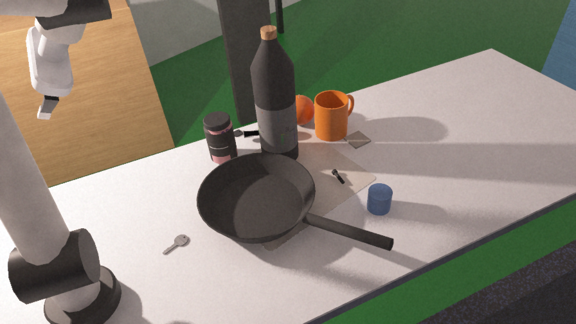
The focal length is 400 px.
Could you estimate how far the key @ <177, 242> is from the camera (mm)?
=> 768 mm.
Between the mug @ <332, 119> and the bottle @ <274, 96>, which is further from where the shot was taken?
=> The mug, by depth.
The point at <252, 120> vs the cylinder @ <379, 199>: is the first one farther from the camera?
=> yes
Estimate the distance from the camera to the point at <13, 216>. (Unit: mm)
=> It's about 528 mm away.
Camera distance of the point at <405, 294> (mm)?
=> It's roughly 1643 mm from the lens.
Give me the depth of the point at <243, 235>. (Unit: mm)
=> I'd estimate 769 mm.
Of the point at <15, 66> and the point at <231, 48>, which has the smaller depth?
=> Looks like the point at <15, 66>.
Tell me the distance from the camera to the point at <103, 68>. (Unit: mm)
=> Somewhere near 1994 mm.
